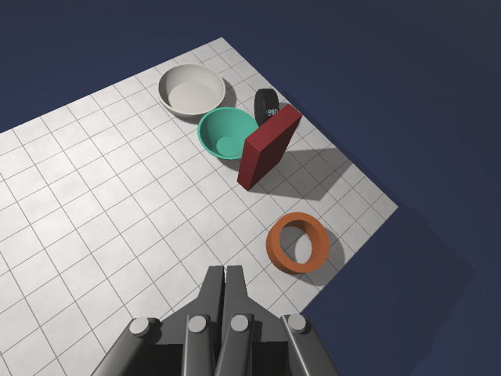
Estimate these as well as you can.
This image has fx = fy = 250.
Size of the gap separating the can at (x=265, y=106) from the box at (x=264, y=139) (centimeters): 4.1
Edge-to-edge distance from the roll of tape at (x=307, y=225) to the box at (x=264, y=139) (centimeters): 8.6
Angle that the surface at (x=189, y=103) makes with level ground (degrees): 0
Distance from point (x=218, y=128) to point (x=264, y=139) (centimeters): 19.2
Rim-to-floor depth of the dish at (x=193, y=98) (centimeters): 3.7
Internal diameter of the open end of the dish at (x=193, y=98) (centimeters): 13.8
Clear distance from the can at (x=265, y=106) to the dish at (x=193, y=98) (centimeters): 6.6
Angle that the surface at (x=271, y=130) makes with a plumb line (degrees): 90
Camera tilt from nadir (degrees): 24
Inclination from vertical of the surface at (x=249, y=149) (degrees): 0
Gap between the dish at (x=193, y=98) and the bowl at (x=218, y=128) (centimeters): 1.2
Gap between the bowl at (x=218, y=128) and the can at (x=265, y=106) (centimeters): 1.5
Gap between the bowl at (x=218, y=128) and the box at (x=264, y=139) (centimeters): 1.0
